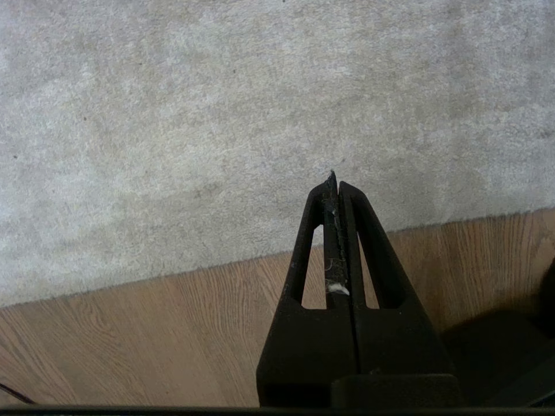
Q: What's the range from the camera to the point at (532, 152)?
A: Depth: 41.1 cm.
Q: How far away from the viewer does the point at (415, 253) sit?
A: I'd say 50.4 cm.
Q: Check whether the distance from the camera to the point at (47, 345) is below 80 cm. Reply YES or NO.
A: YES
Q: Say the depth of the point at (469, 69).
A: 39.5 cm.
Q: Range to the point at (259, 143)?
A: 45.1 cm.
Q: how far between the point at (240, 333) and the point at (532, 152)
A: About 46.8 cm apart.
